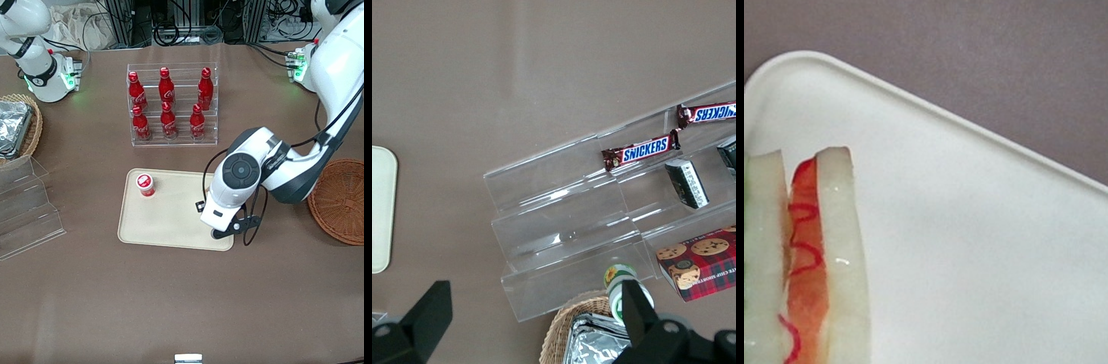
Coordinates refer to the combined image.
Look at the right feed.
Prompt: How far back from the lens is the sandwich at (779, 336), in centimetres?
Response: That's 11.8 centimetres.

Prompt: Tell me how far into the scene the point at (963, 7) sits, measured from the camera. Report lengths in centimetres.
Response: 26.8 centimetres.

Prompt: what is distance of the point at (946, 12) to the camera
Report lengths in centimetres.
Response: I'd say 26.7 centimetres.

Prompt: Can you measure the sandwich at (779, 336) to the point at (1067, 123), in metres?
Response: My estimate is 0.213 metres.

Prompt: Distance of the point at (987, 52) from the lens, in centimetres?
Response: Roughly 27.4 centimetres from the viewpoint.

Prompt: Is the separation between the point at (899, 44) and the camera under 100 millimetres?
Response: No

